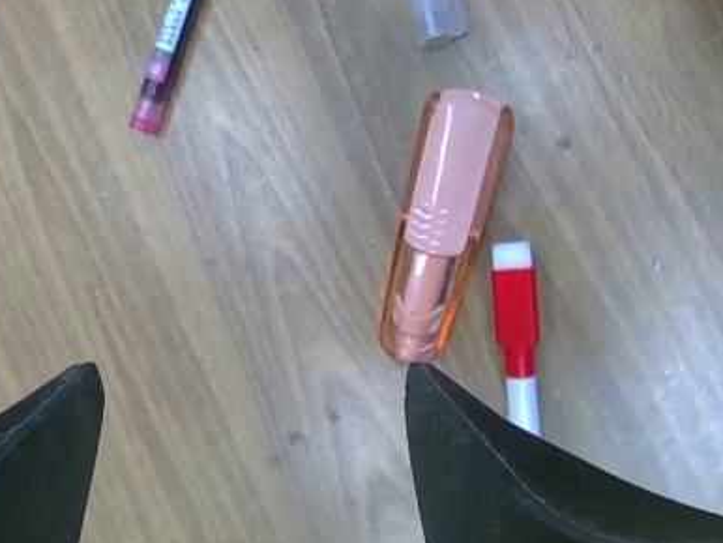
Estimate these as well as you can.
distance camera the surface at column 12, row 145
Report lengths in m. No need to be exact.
around 0.27 meters
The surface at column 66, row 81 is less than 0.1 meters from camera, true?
no
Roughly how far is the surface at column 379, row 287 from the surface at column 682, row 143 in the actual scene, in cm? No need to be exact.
around 10 centimeters
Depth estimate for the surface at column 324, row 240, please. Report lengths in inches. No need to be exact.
around 10 inches
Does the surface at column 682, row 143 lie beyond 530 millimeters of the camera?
no
